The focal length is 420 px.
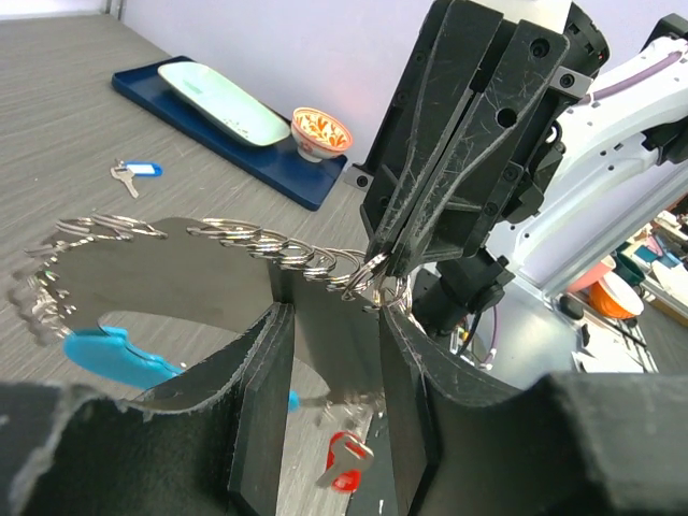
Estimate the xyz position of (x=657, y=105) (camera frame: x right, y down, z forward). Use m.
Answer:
(0.267, -0.132, 0.357)

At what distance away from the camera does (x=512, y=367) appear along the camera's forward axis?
0.632 metres

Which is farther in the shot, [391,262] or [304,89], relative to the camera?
[304,89]

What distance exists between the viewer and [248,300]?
0.499 feet

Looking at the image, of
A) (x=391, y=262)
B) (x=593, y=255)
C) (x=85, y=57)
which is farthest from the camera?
(x=593, y=255)

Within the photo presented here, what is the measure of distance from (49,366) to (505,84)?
1.212ft

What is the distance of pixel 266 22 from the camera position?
0.740 m

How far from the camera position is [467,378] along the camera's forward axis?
0.080 metres

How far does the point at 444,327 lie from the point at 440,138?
1.480 feet

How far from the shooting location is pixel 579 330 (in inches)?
32.57

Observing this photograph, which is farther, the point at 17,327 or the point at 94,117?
the point at 94,117

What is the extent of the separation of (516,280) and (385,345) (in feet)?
2.543

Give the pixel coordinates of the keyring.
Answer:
(249, 238)

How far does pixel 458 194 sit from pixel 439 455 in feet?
0.470

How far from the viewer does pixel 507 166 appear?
191 mm

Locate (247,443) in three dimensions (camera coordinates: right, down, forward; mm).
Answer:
(-17, 33, 75)

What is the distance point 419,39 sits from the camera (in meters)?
0.189

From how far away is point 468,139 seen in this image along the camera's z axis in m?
0.160
